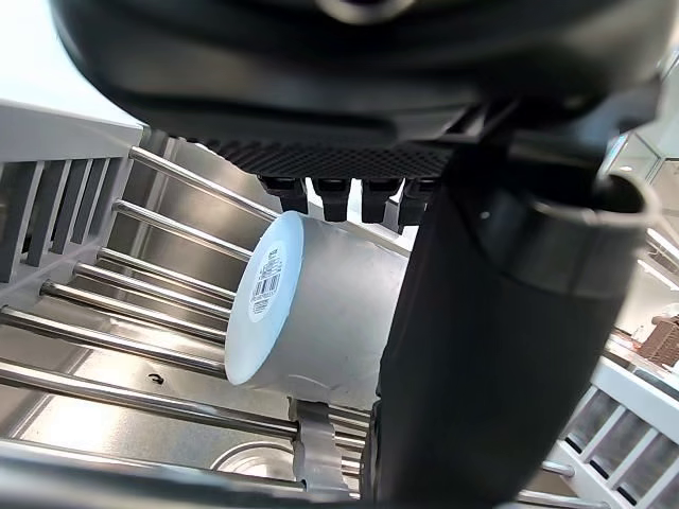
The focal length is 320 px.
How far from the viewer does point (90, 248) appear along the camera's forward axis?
0.22 m

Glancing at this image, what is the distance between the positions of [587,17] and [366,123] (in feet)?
0.10

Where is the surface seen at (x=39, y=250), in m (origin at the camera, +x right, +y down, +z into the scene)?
(-0.161, -0.010, 0.159)

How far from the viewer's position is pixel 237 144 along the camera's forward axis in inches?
2.63

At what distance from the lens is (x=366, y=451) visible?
0.269 ft

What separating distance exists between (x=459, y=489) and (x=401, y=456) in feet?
0.04

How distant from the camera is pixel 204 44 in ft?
0.13

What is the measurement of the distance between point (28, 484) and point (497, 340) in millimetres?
98

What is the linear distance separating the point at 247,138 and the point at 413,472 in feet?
0.23

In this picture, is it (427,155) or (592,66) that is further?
(427,155)

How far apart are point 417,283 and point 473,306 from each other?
0.043 ft

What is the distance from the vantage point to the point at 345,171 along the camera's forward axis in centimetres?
7.7

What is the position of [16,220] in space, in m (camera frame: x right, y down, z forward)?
(-0.142, -0.021, 0.129)

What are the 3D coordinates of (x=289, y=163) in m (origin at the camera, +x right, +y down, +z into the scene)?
(-0.016, -0.026, 0.077)

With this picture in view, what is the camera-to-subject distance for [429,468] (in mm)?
61

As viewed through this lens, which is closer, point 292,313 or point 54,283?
point 292,313

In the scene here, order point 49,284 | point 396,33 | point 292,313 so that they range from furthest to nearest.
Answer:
1. point 49,284
2. point 292,313
3. point 396,33

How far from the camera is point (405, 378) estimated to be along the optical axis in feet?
0.20

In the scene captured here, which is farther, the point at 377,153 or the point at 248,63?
the point at 377,153

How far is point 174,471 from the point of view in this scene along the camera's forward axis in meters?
0.08

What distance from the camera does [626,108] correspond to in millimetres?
46

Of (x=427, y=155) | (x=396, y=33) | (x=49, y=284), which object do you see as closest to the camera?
(x=396, y=33)

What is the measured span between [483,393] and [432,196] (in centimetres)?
3.7
